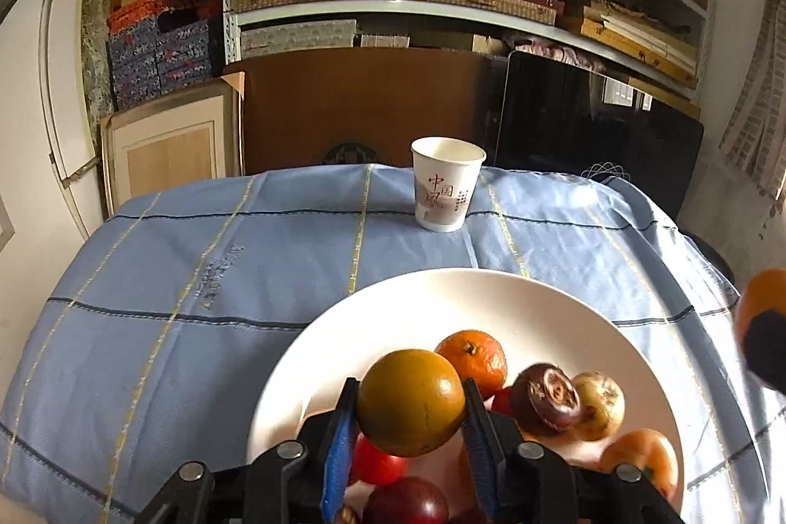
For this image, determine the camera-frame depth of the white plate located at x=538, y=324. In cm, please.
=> Close to 23.6 cm.
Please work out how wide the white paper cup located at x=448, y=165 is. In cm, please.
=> Maybe 5.9 cm.
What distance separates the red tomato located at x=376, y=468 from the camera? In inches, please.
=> 5.1 in from the camera.
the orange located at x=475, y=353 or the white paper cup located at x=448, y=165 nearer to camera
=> Closer: the orange
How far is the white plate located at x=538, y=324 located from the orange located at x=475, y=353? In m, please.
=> About 0.083 m, straight-line.
